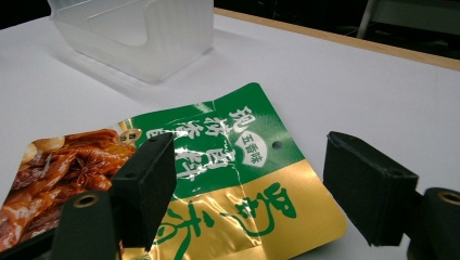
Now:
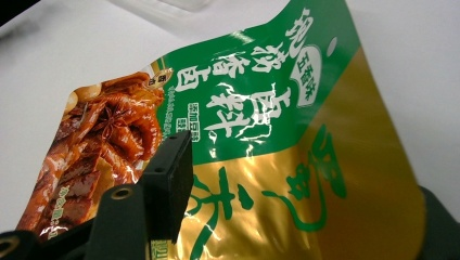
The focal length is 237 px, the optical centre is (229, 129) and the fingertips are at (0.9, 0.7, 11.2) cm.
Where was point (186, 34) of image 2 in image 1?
[145, 101]
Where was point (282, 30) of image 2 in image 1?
[226, 111]
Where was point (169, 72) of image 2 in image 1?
[139, 131]
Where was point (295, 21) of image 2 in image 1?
[238, 110]
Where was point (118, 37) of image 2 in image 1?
[74, 95]
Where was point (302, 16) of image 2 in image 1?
[244, 110]
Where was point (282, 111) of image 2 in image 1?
[228, 163]
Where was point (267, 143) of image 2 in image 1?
[220, 183]
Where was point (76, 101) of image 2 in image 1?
[35, 152]
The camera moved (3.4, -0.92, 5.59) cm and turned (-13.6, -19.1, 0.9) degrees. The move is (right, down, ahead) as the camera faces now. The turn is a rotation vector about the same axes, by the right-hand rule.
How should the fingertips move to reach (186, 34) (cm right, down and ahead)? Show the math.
In image 1: (145, 101)
Lens distortion: small
Corrected for the turn = (145, 101) rotated by (13.6, 19.1, -0.9) degrees = (224, 45)
Shift in x = 224 - 186 = 38 px
Pixels from centre = 224 - 229 = -5 px
Depth = (focal length · move right - pixels from centre · move ahead) / shift = (237 · 3.4 - (-5) · 5.59) / 38 = (805.8 - (-27.95)) / 38 = 833.75 / 38 = 21.9 cm
Right of the camera ≈ -4.1 cm
Down from the camera ≈ -8.9 cm
From the fingertips = (right, down, depth) - fingertips = (-4.1, -8.9, 21.9) - (0.9, 0.7, 11.2) = (-5.0, -9.6, 10.7) cm
Between the fingers? no
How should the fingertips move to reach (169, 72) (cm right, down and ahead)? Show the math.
In image 1: (139, 131)
Lens distortion: small
Corrected for the turn = (139, 131) rotated by (13.6, 19.1, -0.9) degrees = (221, 76)
Shift in x = 221 - 169 = 52 px
Pixels from centre = 221 - 229 = -8 px
Depth = (focal length · move right - pixels from centre · move ahead) / shift = (237 · 3.4 - (-8) · 5.59) / 52 = (805.8 - (-44.72)) / 52 = 850.52 / 52 = 16.4 cm
Right of the camera = (x - centre x) · depth / focal length = (169 - 229) · 16.4 / 237 = -4.2 cm
Down from the camera = (y - centre y) · depth / focal length = (72 - 129) · 16.4 / 237 = -3.9 cm
From the fingertips = (right, down, depth) - fingertips = (-4.2, -3.9, 16.4) - (0.9, 0.7, 11.2) = (-5.1, -4.6, 5.2) cm
Between the fingers? no
